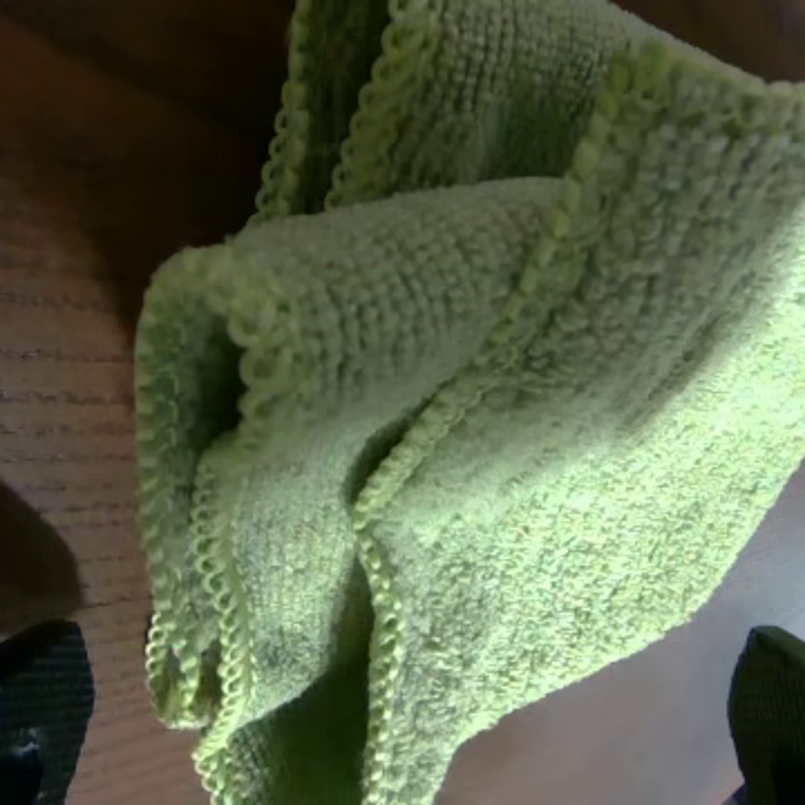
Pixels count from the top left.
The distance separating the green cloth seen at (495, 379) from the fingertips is 1.8 inches.
